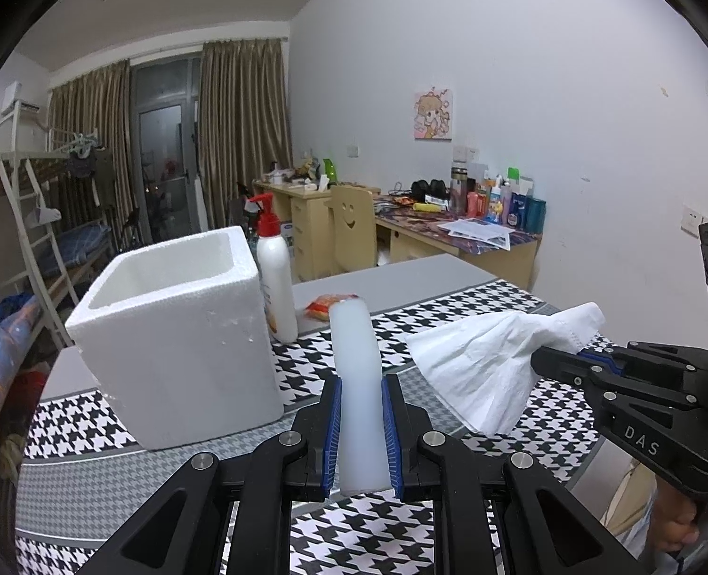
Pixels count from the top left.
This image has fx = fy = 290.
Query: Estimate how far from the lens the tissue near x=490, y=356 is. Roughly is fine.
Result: 158 millimeters
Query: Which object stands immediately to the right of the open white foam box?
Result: A white bottle with a red pump top stands next to the box.
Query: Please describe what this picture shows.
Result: The picture shows black gripper arms working over a table with a black-and-white patterned covering and several objects on it, in a room with a desk, curtains and a bunk bed.
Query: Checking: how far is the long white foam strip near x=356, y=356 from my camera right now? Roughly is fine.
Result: 129 millimeters
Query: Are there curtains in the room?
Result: Yes, there are.
